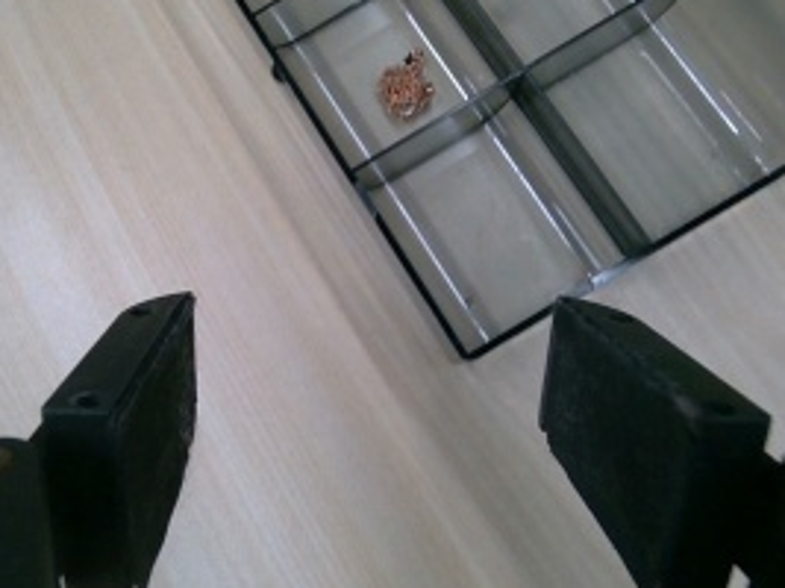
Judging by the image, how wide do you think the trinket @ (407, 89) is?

Looks like 1.6 cm.

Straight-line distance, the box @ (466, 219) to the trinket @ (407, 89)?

That's roughly 4.7 cm.

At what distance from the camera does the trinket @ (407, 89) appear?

It's about 20.9 cm away.

